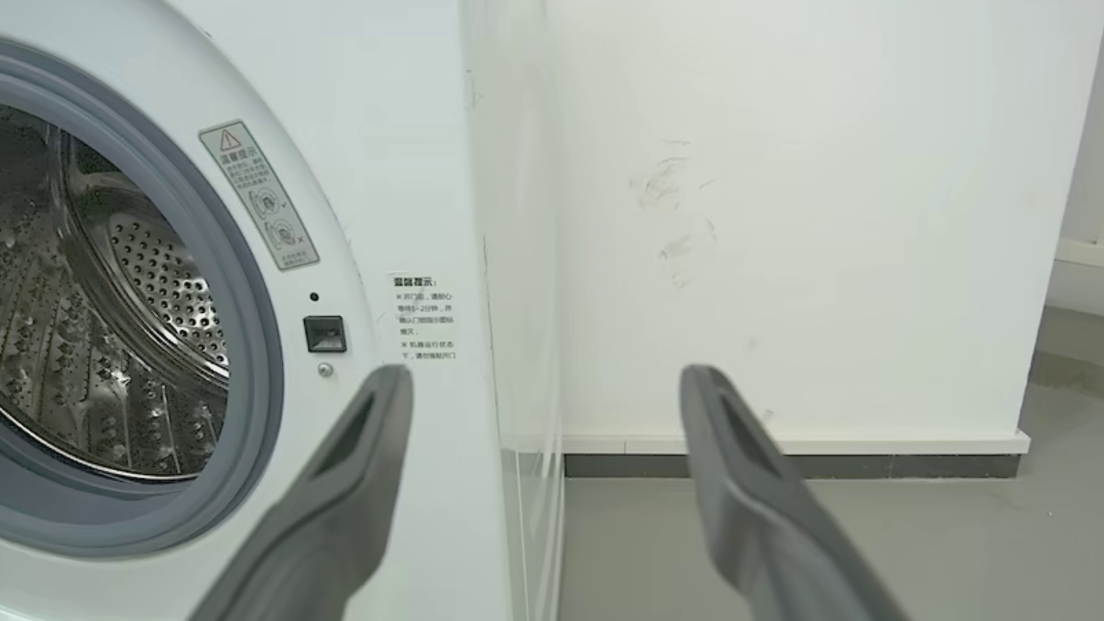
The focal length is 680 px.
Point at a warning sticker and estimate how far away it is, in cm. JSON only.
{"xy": [231, 146], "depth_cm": 35.3}
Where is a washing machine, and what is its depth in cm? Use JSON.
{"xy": [109, 125], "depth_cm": 35.3}
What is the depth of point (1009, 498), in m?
1.00
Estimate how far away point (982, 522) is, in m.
0.95
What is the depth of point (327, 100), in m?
0.32
